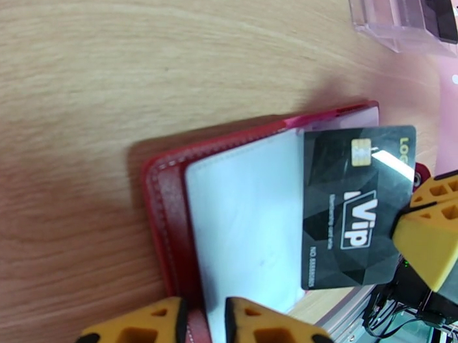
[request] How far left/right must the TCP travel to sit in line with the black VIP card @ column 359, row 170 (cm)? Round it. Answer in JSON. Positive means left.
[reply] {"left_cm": -6}
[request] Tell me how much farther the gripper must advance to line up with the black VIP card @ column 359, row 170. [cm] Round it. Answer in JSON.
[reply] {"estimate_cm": 3}
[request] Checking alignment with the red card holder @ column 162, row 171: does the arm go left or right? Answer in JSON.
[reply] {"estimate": "left"}
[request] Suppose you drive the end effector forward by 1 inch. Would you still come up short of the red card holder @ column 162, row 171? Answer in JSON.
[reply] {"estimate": false}
